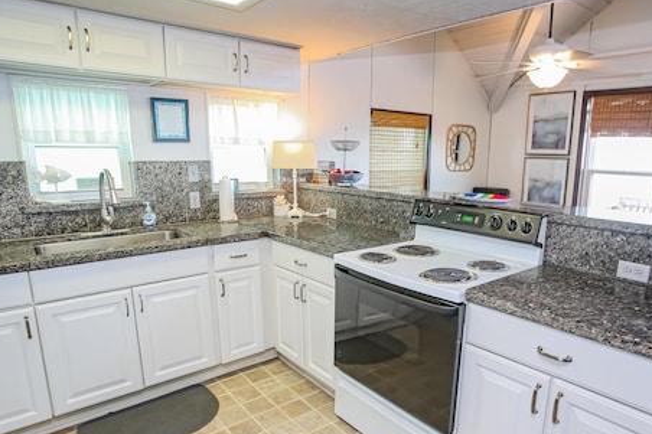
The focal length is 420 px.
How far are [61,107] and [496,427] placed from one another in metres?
2.81

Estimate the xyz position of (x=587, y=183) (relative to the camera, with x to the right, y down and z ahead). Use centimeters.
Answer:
(321, -40, 493)

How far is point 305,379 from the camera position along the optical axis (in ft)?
8.79

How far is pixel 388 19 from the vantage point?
2.32m

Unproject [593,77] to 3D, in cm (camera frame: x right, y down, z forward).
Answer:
(309, -161, 472)

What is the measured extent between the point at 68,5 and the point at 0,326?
155 cm

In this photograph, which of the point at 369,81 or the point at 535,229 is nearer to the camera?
the point at 535,229

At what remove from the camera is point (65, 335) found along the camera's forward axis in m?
2.18

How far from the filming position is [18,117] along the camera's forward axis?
2531 mm

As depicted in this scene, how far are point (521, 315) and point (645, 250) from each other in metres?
0.66

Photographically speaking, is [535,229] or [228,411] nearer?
[535,229]

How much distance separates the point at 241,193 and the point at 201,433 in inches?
65.6

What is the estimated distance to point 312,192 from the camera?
338 centimetres

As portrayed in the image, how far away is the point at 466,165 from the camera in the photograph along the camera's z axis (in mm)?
5550

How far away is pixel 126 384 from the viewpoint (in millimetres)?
2373

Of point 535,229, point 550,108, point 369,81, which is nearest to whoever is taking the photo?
point 535,229

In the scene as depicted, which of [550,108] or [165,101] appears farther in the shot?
[550,108]

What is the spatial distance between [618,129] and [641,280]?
12.7ft

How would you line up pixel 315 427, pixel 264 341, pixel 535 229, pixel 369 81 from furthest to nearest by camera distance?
pixel 369 81 > pixel 264 341 > pixel 315 427 > pixel 535 229

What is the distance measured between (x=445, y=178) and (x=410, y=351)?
3.87 metres

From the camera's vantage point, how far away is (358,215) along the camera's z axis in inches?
116

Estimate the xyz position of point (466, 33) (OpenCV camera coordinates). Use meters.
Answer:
(1.61, -2.06, 4.83)

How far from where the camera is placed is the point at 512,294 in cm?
149
